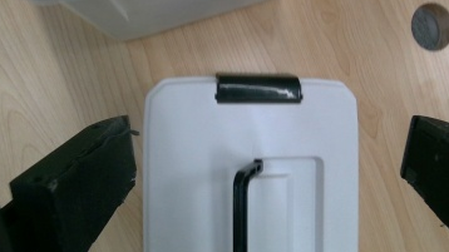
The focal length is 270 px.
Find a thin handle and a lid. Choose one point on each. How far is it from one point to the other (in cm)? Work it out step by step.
Thin handle: at (252, 169), depth: about 20.0 cm
Lid: at (207, 137), depth: about 21.5 cm
Gap in the image plane: about 4.2 cm
Depth gap = 21.5 - 20.0 = 1.5 cm
Distance = sqrt(gap in the image plane^2 + depth gap^2) = sqrt(4.2^2 + 1.5^2) = 4.5 cm
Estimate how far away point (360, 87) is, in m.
0.261
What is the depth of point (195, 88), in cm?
21.2
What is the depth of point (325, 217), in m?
0.229
